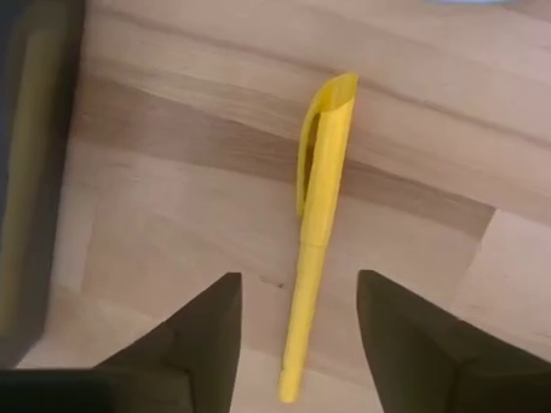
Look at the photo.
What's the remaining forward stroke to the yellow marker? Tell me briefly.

About 4.5 cm, forward only.

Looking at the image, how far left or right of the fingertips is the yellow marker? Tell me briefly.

Roughly 1.0 cm to the right for the yellow marker.

